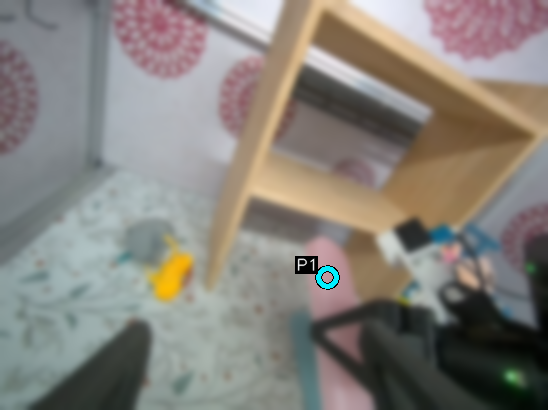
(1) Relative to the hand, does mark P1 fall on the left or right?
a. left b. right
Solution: b. right
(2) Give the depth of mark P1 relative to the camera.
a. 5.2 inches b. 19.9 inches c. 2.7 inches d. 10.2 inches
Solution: d. 10.2 inches
